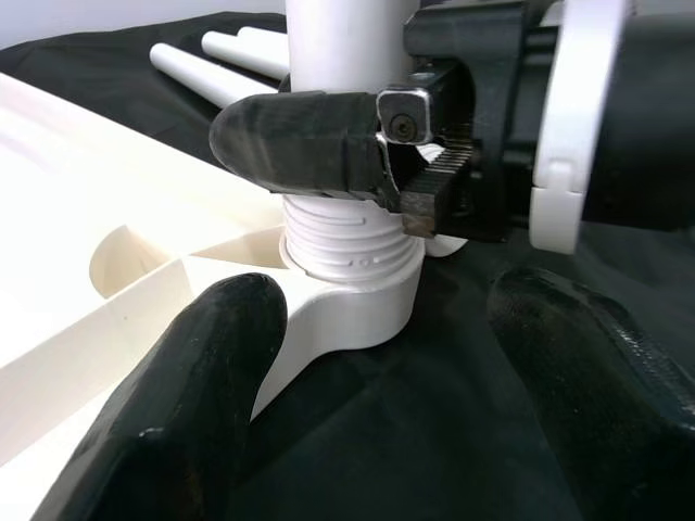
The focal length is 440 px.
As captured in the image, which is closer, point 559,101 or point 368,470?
point 559,101

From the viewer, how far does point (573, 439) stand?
7.1 centimetres

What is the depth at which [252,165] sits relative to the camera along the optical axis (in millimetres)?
135

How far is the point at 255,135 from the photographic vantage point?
4.93 inches

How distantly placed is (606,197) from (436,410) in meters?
0.081

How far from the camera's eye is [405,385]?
0.148 meters

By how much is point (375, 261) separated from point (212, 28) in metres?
0.503

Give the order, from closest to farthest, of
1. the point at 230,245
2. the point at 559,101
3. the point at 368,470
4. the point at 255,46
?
the point at 559,101
the point at 368,470
the point at 230,245
the point at 255,46

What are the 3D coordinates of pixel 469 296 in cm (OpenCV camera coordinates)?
(4.7, 1.5, 17.9)

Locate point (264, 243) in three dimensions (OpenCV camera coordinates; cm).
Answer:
(-3.5, -0.7, 17.7)

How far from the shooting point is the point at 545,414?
7.8 cm

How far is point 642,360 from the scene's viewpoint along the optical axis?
0.061m

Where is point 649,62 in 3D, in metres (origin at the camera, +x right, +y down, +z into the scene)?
(0.058, -0.039, 0.085)

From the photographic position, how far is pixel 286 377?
0.149 meters

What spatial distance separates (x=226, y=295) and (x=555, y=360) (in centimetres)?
5.9

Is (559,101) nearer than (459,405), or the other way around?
(559,101)

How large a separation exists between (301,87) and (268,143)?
0.99 inches

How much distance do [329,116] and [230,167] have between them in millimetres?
47

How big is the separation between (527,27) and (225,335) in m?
0.084

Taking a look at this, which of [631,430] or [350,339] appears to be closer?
[631,430]

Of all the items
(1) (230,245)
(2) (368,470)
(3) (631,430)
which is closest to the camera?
(3) (631,430)

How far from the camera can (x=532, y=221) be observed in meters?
0.102

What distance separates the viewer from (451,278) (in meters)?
0.189
